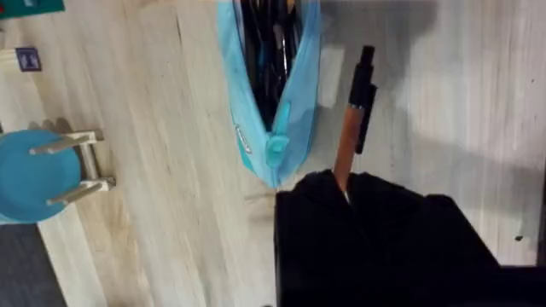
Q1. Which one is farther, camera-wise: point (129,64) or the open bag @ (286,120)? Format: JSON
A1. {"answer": "point (129,64)"}

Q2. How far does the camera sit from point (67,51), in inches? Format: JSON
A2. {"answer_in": 15.9}

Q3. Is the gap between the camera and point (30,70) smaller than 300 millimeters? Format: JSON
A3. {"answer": false}

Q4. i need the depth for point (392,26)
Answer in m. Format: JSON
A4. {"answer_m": 0.314}

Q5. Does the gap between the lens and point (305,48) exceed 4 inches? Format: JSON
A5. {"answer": true}

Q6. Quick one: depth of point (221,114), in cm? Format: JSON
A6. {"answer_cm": 38.2}

